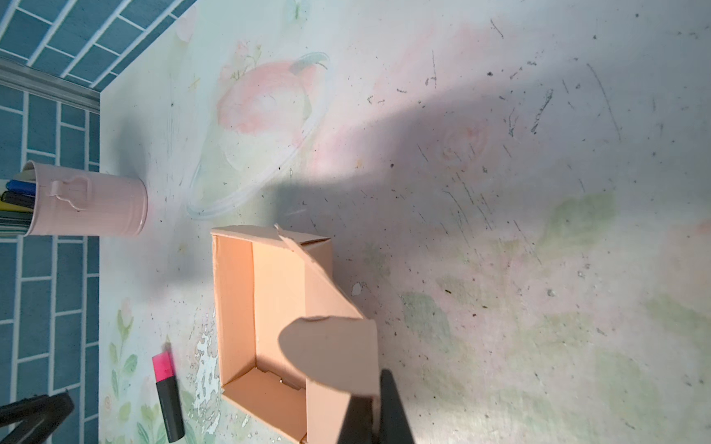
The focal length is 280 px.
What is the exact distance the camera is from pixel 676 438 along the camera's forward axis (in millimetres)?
141

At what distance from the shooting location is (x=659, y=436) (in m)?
0.144

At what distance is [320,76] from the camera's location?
294mm

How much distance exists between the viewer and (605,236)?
0.533 ft

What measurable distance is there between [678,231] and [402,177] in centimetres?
17.1

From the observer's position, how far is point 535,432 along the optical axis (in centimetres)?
17.4

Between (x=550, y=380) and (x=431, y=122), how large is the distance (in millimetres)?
190

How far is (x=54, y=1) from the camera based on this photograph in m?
0.443

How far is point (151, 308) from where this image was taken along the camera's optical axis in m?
0.443

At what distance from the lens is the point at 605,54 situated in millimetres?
169

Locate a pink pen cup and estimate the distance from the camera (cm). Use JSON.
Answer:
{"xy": [89, 204], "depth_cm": 40.9}

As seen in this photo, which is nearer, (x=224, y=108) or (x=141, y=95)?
(x=224, y=108)

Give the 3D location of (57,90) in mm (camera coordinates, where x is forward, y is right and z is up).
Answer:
(588, -595, 246)

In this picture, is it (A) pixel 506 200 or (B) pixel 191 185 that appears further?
(B) pixel 191 185

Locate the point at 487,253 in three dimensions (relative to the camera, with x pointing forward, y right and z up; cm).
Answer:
(19.7, 9.6, -2.1)

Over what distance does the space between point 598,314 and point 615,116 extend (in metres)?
0.114

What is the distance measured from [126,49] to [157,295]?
0.425 m

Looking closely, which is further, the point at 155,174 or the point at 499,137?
the point at 155,174
